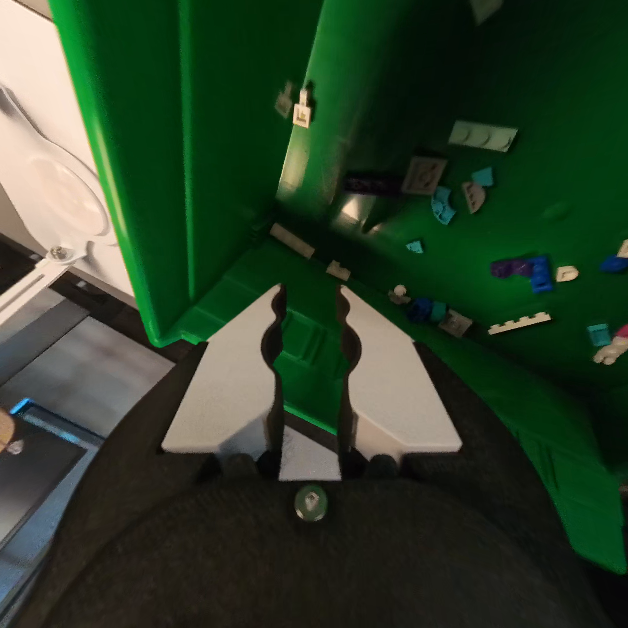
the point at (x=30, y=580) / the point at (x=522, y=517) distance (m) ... 2.740
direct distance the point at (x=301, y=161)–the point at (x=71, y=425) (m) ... 2.654
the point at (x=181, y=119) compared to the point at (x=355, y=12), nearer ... point at (x=181, y=119)
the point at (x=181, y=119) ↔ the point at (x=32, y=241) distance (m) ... 0.360
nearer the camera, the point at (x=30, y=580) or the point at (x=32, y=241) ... point at (x=32, y=241)
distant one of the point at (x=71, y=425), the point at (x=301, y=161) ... point at (x=71, y=425)
